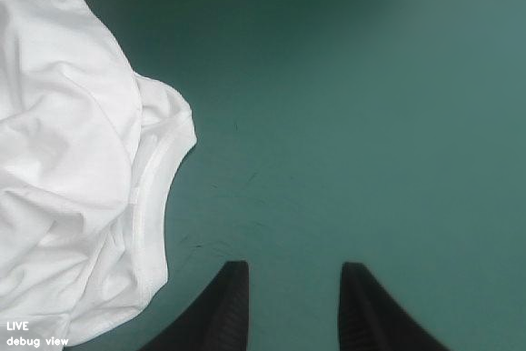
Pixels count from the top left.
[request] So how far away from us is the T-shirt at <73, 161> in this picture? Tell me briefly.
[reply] Somewhere near 34.4 cm.
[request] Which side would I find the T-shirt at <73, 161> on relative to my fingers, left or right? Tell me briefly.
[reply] Left, judging by the image.
